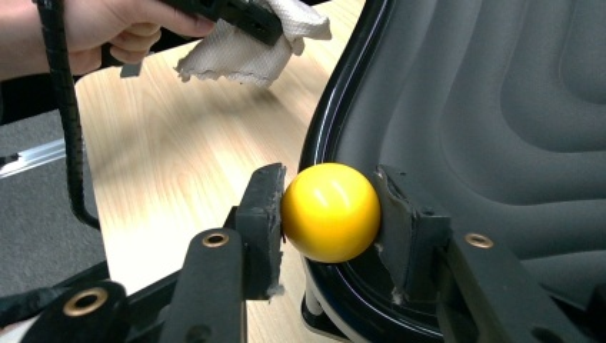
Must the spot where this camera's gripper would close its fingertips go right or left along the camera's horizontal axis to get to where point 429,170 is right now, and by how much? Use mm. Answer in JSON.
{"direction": "right", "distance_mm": 57}

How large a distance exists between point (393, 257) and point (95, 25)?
0.768 ft

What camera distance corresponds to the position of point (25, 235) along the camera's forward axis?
2.893 feet

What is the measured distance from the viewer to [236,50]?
264 millimetres

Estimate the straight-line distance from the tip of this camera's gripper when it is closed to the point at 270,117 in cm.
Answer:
22.3

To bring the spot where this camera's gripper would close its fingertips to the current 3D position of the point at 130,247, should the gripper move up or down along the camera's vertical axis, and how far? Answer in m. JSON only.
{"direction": "down", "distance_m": 0.050}

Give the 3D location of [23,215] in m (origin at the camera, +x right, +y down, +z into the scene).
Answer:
(-0.831, 0.127, 0.919)

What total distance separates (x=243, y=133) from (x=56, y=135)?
1.131 m

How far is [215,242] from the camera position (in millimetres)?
71

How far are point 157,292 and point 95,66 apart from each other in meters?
0.233

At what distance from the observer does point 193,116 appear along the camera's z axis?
32.4cm

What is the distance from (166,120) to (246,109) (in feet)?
0.273

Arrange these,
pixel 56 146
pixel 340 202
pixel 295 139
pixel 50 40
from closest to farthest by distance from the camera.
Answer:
pixel 340 202 < pixel 50 40 < pixel 295 139 < pixel 56 146

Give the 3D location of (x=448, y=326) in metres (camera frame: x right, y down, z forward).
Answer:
(0.034, 0.035, 0.071)

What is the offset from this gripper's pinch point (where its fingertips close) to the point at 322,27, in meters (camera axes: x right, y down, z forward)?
(0.007, -0.124, 0.135)

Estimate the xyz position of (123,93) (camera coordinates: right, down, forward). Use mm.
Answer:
(-201, -89, 347)

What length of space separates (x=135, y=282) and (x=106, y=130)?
17.1 cm

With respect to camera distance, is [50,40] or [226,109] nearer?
[50,40]

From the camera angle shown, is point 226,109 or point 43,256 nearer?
point 226,109

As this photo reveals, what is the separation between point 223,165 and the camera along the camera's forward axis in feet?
0.933

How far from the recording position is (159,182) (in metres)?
0.274

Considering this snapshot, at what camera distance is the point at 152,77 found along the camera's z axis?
14.32 inches

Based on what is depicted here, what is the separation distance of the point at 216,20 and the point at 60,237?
0.948m

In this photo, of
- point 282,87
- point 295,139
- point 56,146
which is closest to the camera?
point 295,139

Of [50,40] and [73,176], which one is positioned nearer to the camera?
[50,40]

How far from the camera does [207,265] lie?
0.062 meters

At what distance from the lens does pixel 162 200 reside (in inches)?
10.33
